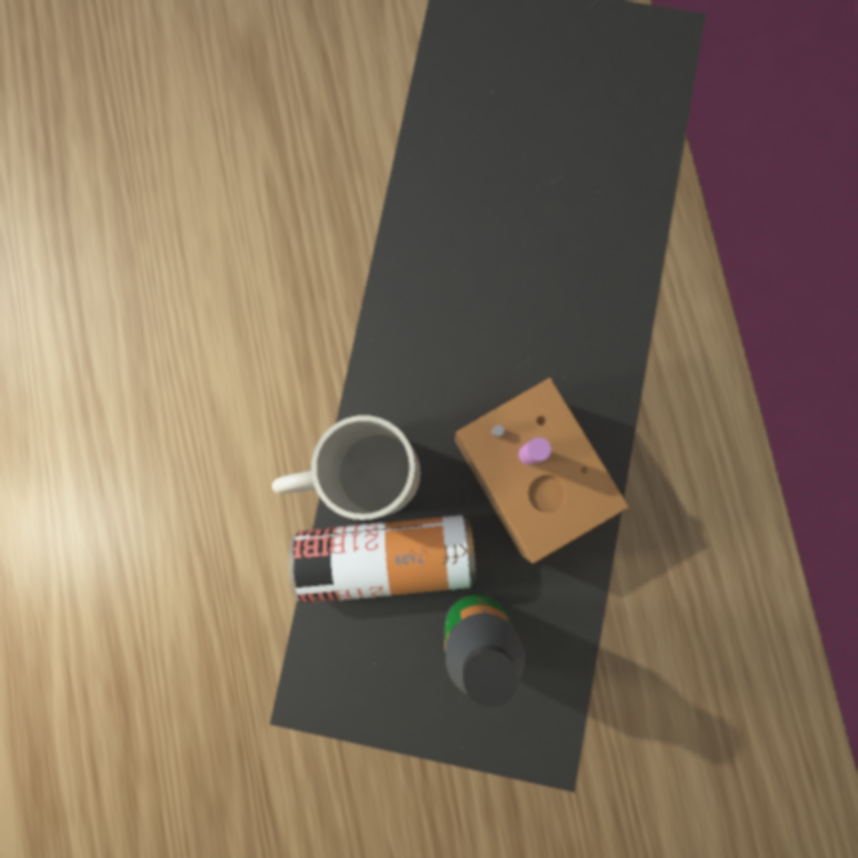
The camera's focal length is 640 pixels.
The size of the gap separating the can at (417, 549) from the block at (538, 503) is 2.2 centimetres.
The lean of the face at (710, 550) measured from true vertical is 90°.
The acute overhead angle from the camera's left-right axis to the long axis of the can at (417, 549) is 6°.
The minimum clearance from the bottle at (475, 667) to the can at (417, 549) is 0.8 centimetres.
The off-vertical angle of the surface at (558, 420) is 90°.
